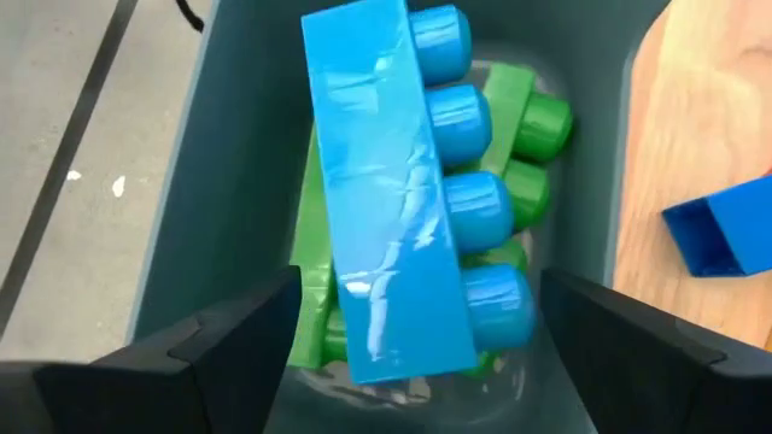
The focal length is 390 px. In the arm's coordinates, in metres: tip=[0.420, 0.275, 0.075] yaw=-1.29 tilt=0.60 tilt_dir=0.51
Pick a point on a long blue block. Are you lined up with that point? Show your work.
Long blue block: pixel (425, 301)
Spot straight below the gripper: (425, 289)
Offset right in the image ≈ 0.000 m
Offset up in the image ≈ -0.003 m
Image right, in the arm's axes = (cos(yaw), sin(yaw)) = (cos(-1.29), sin(-1.29)) = (0.277, -0.961)
Image up, in the arm's axes = (-sin(yaw), cos(yaw)) = (0.961, 0.277)
Move = offset right × image right + offset up × image up = 0.000 × (0.277, -0.961) + (-0.003) × (0.961, 0.277) = (-0.003, -0.001) m
Target = tip + move = (0.420, 0.275) + (-0.003, -0.001) = (0.417, 0.274) m
Length of the move = √((-0.003)² + (-0.001)²) = 0.003 m
Lined up (within 0.02 m)? 0.003 < 0.02, so yes
